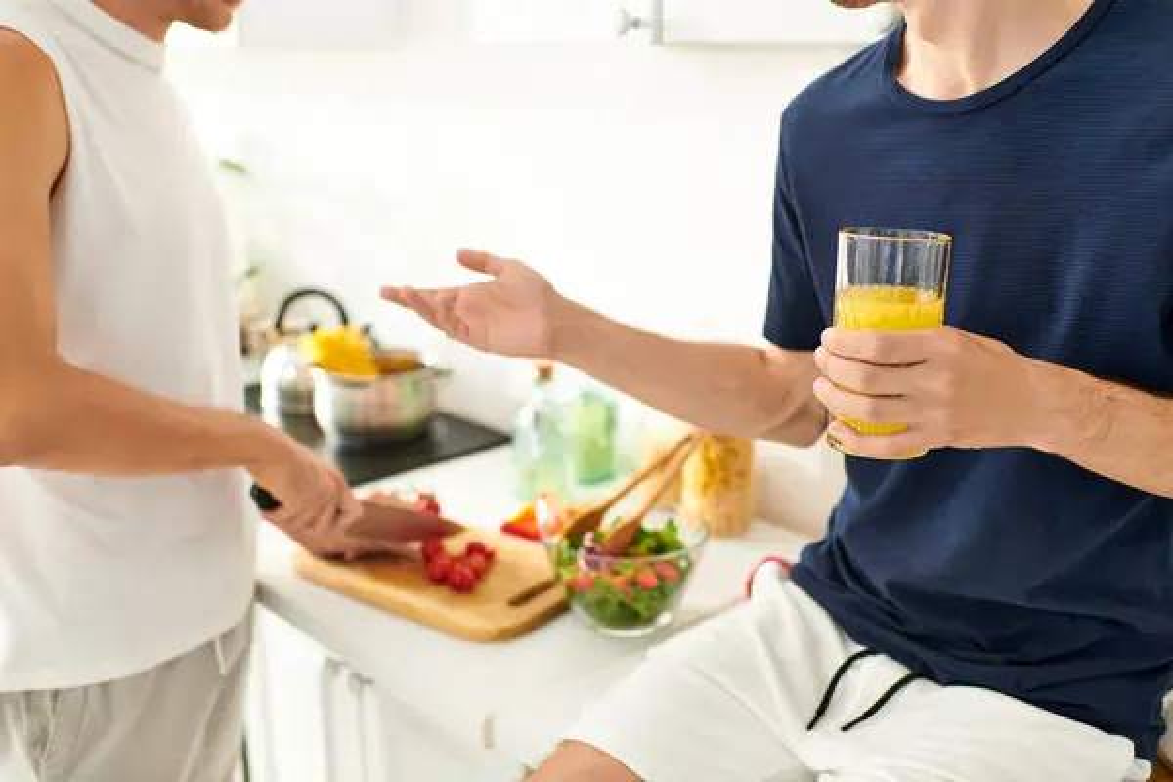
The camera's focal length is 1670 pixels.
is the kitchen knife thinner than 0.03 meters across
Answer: No.
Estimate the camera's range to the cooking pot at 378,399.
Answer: Roughly 2.30 meters.
